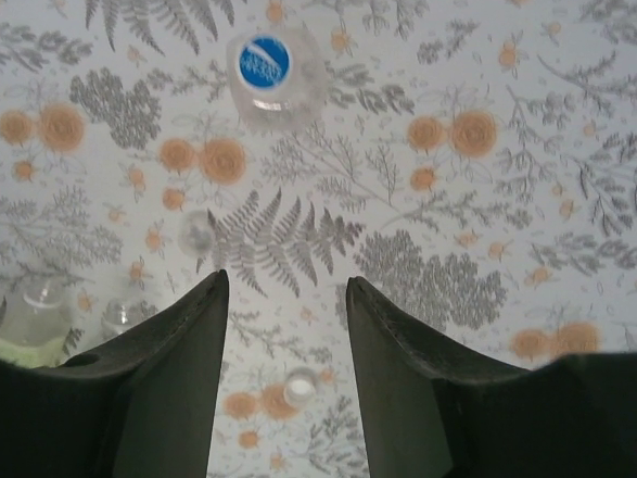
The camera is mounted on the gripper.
### how far from the blue cap at pixel (264, 62) are the gripper tips right now
Roughly is fine.
Approximately 4 inches

